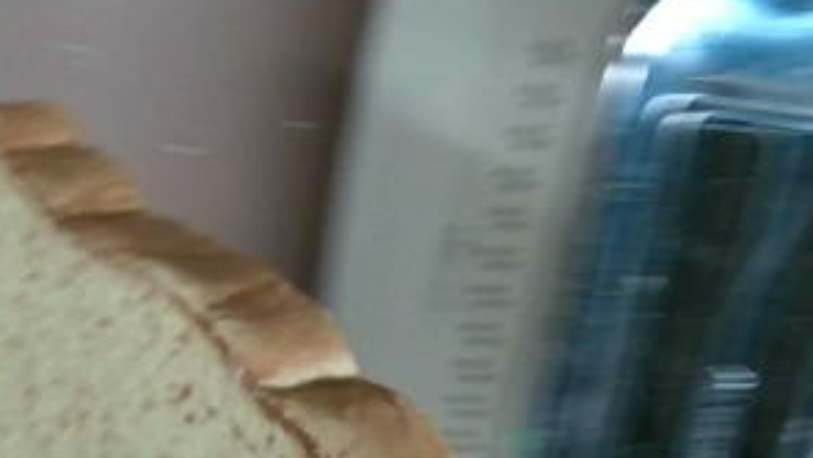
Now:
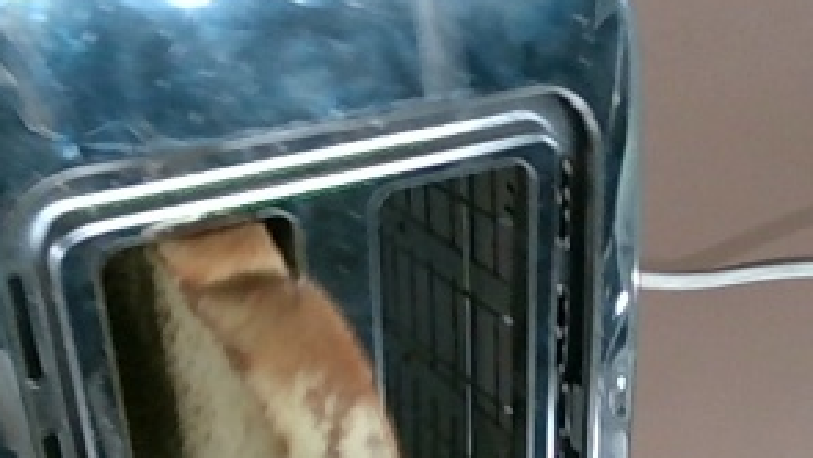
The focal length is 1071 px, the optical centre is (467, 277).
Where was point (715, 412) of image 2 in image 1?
hidden
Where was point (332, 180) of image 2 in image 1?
[797, 124]
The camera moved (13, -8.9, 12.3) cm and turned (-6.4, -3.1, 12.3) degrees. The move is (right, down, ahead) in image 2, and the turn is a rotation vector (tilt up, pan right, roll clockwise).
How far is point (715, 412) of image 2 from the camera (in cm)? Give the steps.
In image 1: hidden, so can't triangulate
Depth ≈ 57.0 cm
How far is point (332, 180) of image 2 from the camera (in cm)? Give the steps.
In image 1: (797, 124)
Lens distortion: small
With the camera's turn undone = (797, 124) rotated by (6.4, 3.1, -12.3) degrees = (815, -81)
Shift in x = 815 − 332 = 483 px
Pixels from centre = 815 − 467 = 348 px
Depth = (focal length × move right − pixels from centre × move ahead) / shift = (1071 × 13 − 348 × 12.3) / 483 = (13923 − 4280.4) / 483 = 9642.6 / 483 = 20.0 cm
